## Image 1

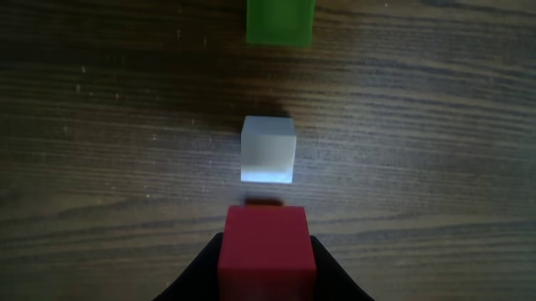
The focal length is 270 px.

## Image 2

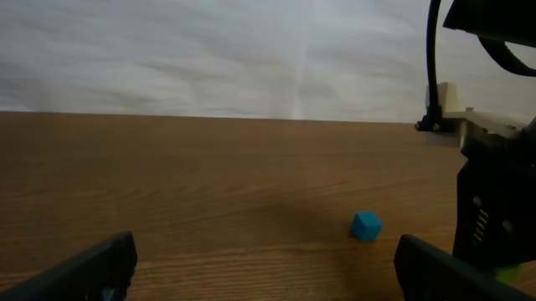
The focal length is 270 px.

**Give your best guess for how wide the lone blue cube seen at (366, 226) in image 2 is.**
About 0.039 meters across.

